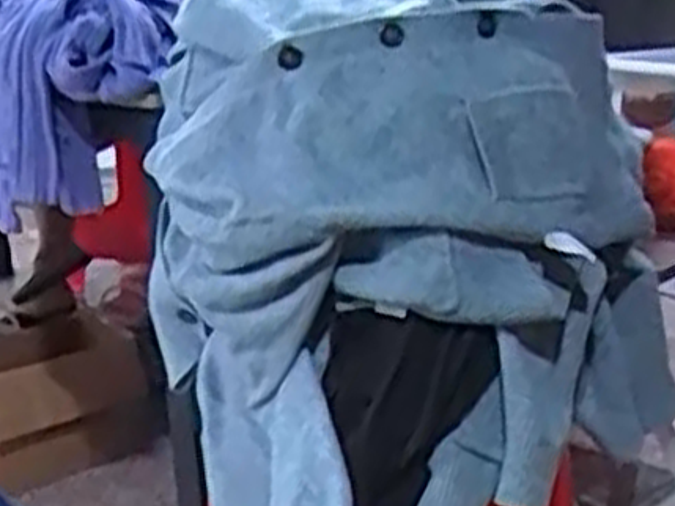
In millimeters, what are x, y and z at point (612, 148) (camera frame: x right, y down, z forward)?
(264, -101, 1140)

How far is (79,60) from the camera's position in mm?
1359

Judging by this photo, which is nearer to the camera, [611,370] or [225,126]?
[225,126]

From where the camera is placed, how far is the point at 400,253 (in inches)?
40.89

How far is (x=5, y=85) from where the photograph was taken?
1455mm

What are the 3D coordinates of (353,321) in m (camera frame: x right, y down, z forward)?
(0.014, 0.062, 1.087)

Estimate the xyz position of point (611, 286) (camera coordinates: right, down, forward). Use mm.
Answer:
(282, 34, 1218)

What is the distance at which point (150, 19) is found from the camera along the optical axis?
133.6cm

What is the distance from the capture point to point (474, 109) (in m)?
1.065

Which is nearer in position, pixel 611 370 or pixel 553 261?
pixel 553 261

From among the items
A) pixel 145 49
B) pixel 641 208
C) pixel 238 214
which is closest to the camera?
pixel 238 214

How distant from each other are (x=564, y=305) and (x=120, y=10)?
589 mm

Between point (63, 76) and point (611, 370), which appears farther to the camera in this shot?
point (63, 76)

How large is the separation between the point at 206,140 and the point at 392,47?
0.187 metres

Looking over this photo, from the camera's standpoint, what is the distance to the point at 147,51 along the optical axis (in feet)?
4.359

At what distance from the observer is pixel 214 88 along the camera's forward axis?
111.4cm

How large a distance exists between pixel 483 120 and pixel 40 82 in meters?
0.581

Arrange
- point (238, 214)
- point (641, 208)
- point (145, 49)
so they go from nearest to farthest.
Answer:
1. point (238, 214)
2. point (641, 208)
3. point (145, 49)

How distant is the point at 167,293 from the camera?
1228 millimetres

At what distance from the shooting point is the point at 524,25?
1.106 metres

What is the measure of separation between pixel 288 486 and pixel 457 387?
178 mm

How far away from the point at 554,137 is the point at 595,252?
13.4cm

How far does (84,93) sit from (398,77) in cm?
46.3
